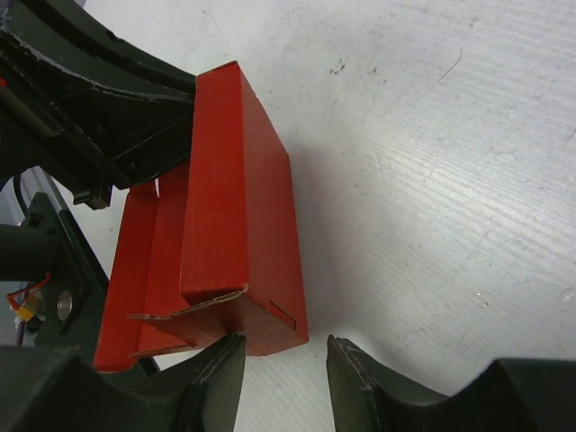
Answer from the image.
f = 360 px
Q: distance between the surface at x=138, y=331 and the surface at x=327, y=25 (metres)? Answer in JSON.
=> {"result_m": 0.229}
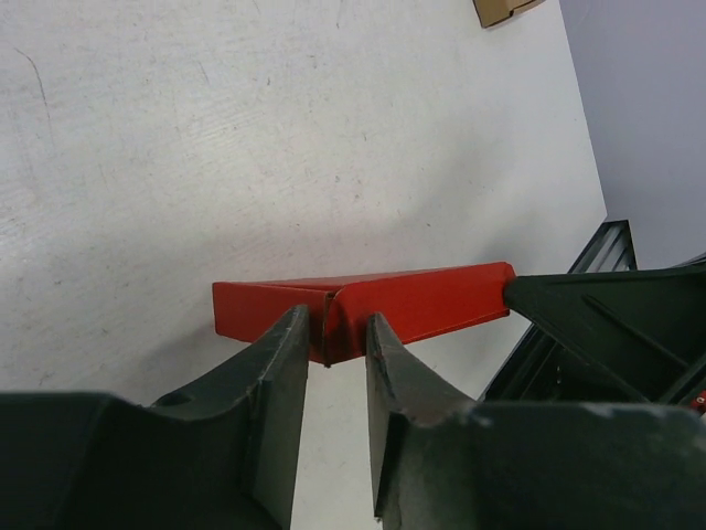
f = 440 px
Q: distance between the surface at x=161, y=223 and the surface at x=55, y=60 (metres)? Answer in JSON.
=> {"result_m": 0.069}
